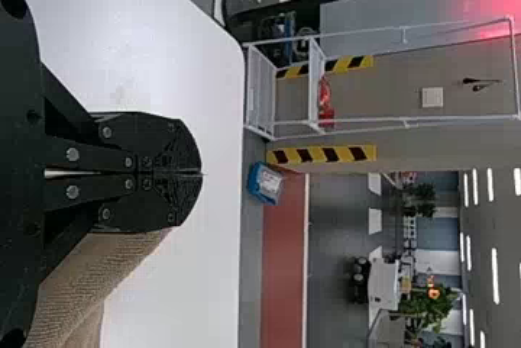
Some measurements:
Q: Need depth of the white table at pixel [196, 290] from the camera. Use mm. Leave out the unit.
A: 428
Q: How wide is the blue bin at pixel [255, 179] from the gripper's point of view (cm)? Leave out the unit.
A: 23.5
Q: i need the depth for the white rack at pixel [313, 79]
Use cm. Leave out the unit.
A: 190.5
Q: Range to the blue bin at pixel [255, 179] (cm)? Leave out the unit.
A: 205.1
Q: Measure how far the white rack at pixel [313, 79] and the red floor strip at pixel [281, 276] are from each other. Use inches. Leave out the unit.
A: 60.6
